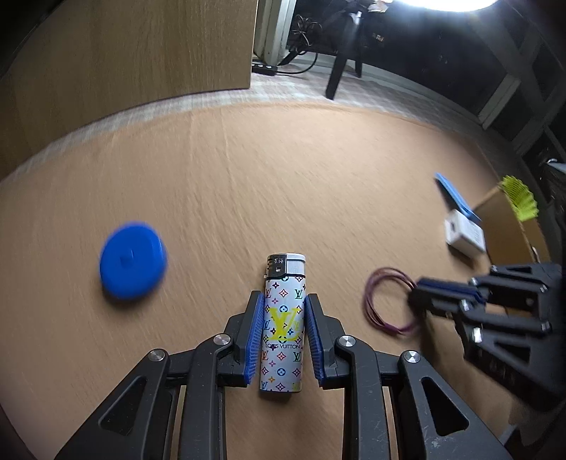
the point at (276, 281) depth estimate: 12 centimeters.
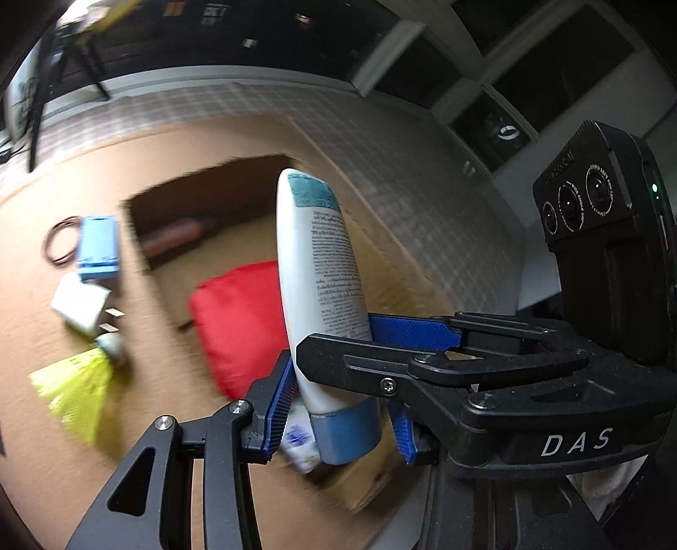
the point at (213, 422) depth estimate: 7 centimeters.
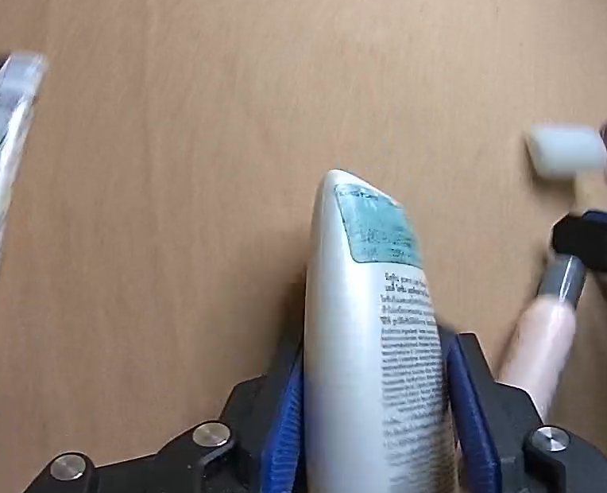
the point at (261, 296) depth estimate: 13 centimeters.
